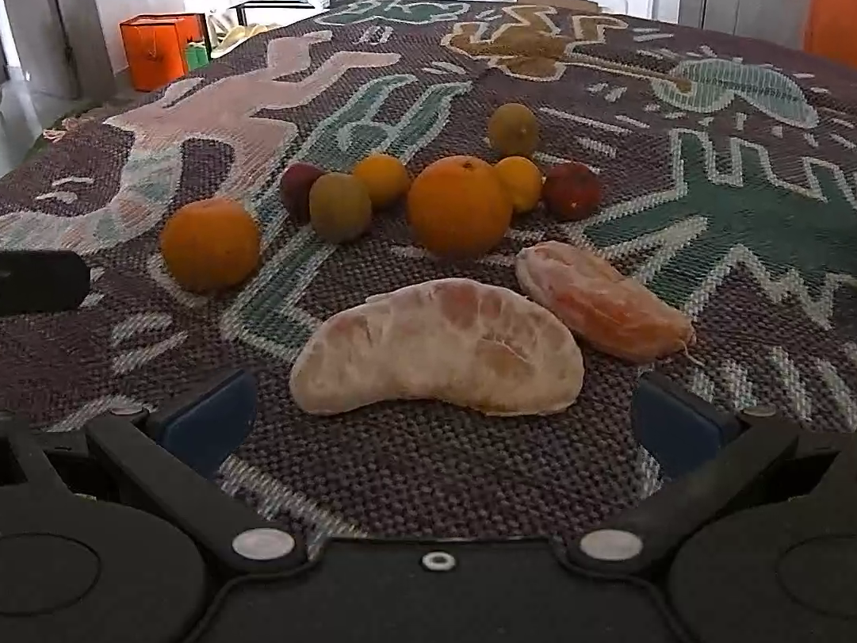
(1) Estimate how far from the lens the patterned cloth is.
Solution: 28.5 cm
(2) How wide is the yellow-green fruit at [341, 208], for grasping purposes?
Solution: 2.6 cm
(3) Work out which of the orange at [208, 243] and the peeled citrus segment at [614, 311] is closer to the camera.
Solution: the peeled citrus segment
